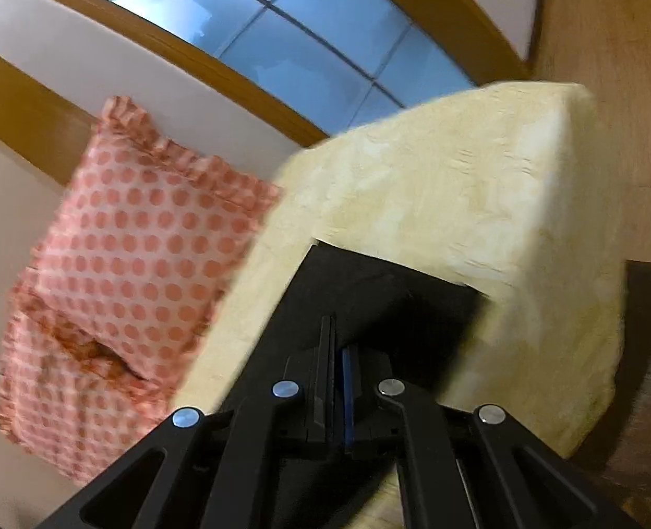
what is distance of the pale yellow cover near (469, 196) to the camera
=> 16.5 centimetres
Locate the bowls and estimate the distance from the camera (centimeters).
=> no bowls in view
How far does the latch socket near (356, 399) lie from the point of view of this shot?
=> latch socket not found
